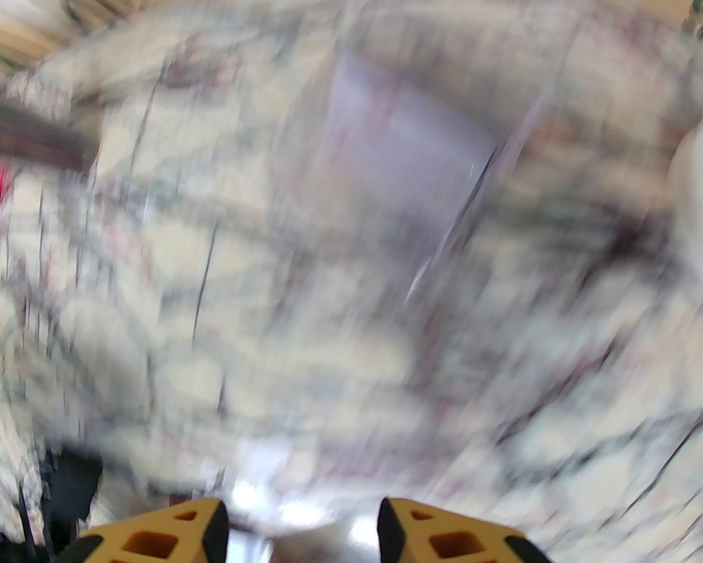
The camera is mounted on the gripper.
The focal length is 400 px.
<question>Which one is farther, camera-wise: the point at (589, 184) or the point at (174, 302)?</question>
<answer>point at (174, 302)</answer>
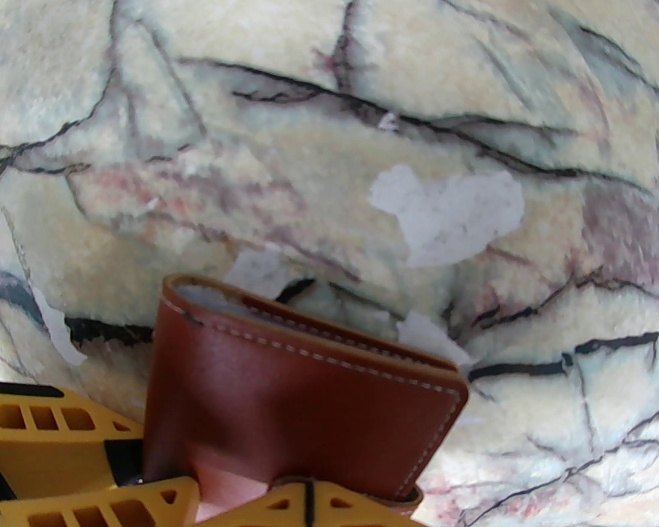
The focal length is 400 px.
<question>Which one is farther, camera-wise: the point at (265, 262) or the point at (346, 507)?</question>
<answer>point at (265, 262)</answer>
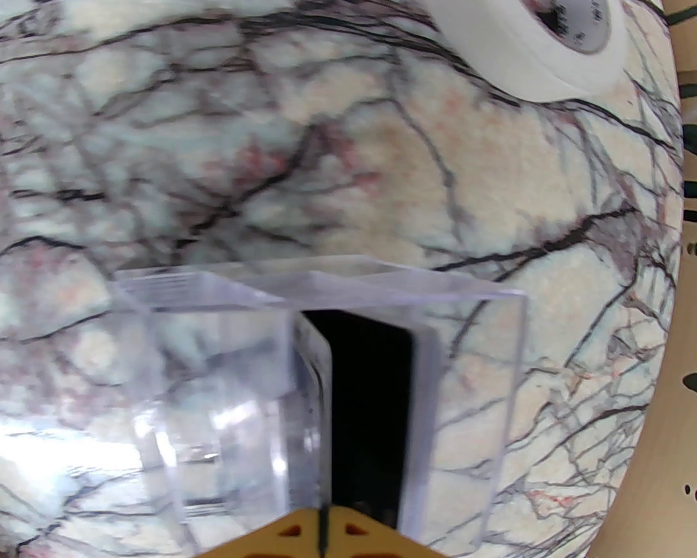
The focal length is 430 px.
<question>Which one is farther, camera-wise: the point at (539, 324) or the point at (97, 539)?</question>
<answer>point at (539, 324)</answer>
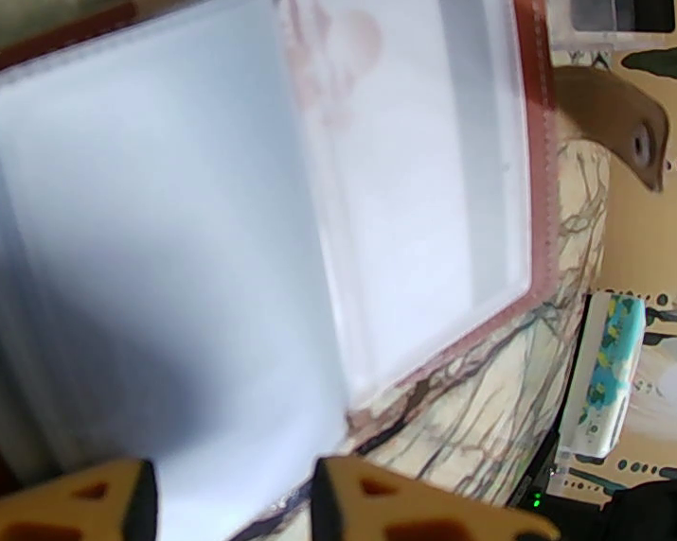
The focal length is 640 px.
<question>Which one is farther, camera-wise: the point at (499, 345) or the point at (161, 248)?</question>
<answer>point at (499, 345)</answer>
